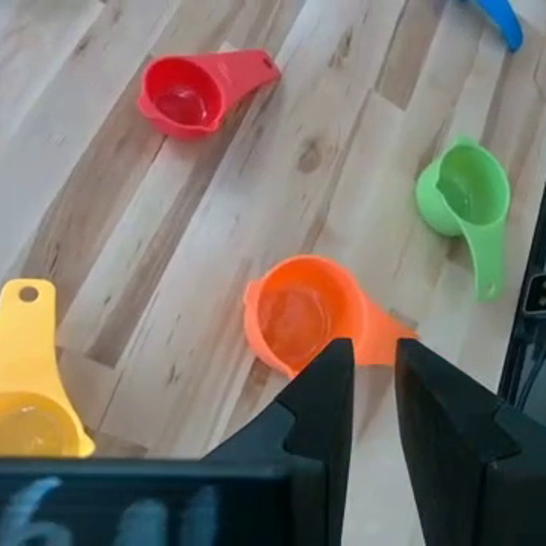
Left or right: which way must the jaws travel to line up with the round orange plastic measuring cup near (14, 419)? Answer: left
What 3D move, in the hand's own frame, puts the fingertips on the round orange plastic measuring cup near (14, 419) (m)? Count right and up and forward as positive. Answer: -0.203, -0.125, +0.148
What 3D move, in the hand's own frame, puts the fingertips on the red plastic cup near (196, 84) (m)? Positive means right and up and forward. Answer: -0.120, +0.067, +0.315
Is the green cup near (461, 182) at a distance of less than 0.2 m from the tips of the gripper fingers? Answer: no
